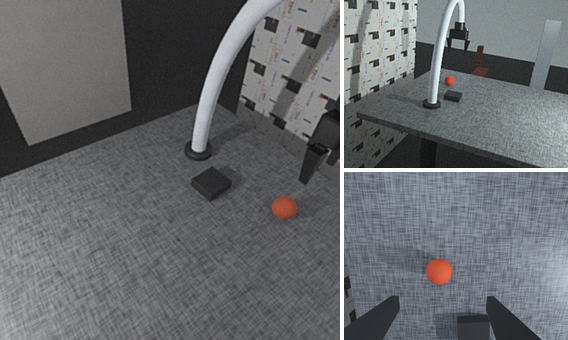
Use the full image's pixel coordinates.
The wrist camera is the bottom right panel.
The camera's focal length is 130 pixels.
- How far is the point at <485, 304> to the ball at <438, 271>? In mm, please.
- From the point at <485, 304> to the ball at <438, 271> it is 175 millimeters.
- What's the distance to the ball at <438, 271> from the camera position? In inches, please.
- The camera sees the ball at <438, 271> at a depth of 10.9 inches.
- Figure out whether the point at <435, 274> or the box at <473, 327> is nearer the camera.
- From the camera's viewpoint, the closer of the box at <473, 327> and the point at <435, 274> is the point at <435, 274>.
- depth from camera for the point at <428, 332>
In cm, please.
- Seen from the camera, the point at <428, 332> lies at a depth of 38.0 centimeters.
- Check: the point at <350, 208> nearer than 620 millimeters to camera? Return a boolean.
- True
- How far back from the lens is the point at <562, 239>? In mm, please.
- From where the picture was taken, the point at <562, 239> is about 326 millimeters away.
